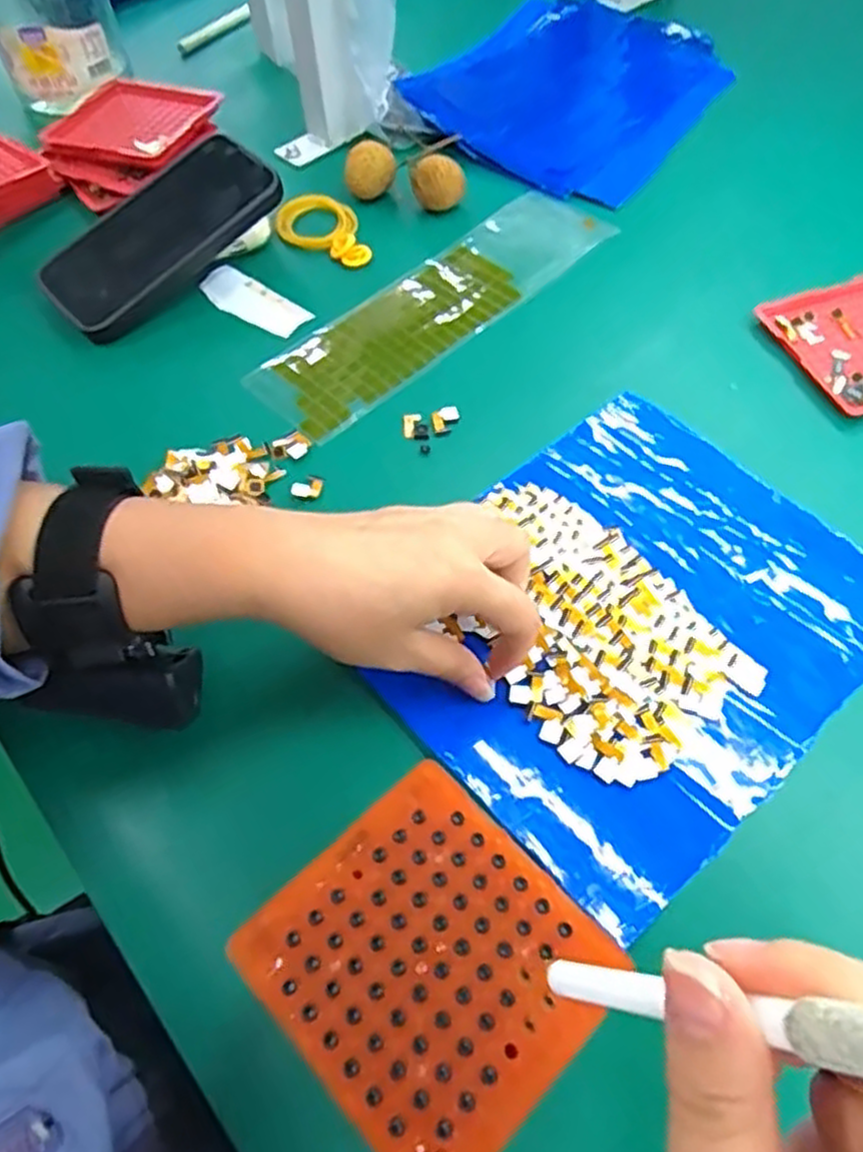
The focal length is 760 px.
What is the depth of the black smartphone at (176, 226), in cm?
48.7
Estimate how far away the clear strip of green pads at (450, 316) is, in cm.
49.0
